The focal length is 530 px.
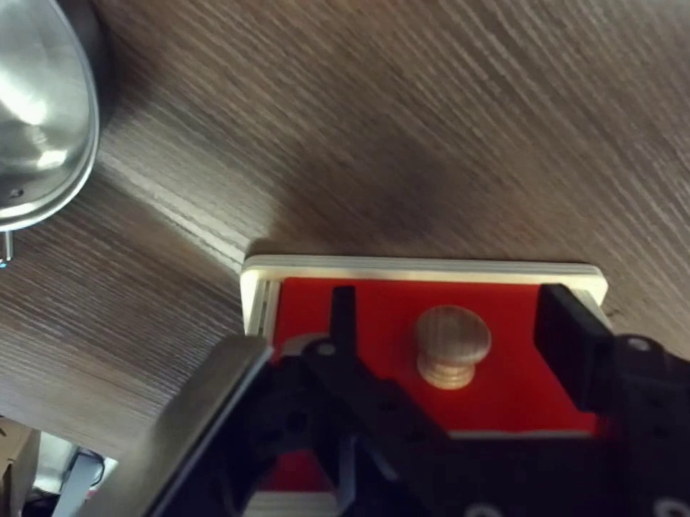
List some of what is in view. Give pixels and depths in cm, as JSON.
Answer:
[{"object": "round wooden knob", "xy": [453, 342], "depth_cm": 17.6}]

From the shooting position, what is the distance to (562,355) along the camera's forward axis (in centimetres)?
14.7

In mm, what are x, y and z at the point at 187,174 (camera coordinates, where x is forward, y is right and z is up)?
(199, -59, 31)

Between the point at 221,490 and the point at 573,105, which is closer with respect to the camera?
the point at 221,490

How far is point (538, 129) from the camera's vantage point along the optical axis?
0.183 m

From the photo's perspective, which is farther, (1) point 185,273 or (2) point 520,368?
(1) point 185,273

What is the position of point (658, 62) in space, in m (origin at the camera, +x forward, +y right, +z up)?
(0.168, 0.102, 0.064)

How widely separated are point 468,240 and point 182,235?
0.116 metres

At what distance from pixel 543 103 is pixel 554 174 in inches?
1.14

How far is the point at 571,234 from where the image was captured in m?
0.210

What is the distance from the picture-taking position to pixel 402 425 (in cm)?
8.8

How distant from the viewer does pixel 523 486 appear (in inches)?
3.24

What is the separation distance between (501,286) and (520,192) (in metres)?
0.039

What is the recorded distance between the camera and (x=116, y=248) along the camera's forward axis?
0.221m

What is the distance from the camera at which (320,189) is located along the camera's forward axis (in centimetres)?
20.1

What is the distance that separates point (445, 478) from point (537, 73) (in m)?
0.144

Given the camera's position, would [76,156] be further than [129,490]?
Yes

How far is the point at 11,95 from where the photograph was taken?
182mm
